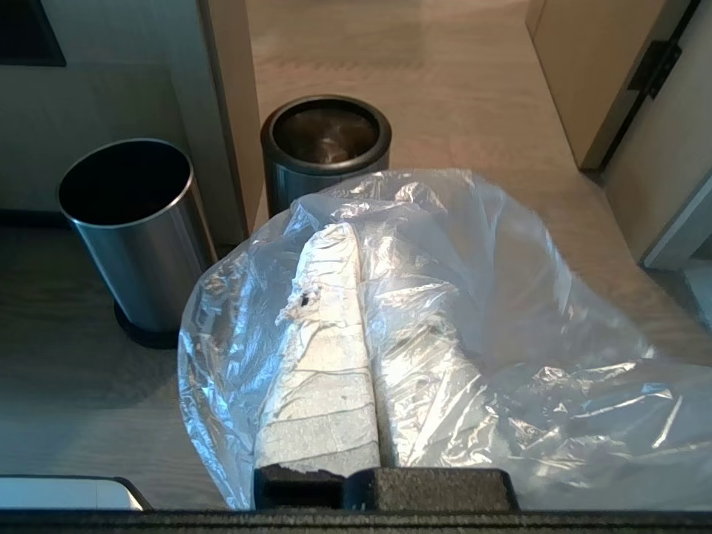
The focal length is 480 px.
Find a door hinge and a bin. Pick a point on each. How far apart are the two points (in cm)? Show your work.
Door hinge: at (664, 50), depth ≈ 91.3 cm
Bin: at (130, 201), depth ≈ 84.1 cm
Offset in the image plane ≈ 105.5 cm
Depth offset = 91.3 - 84.1 = 7.2 cm
Straight-line distance = sqrt(offset in the image plane^2 + depth offset^2) = sqrt(105.5^2 + 7.2^2) = 105.7 cm
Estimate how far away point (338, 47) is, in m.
1.561
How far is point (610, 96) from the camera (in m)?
1.030
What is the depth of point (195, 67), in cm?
70.4
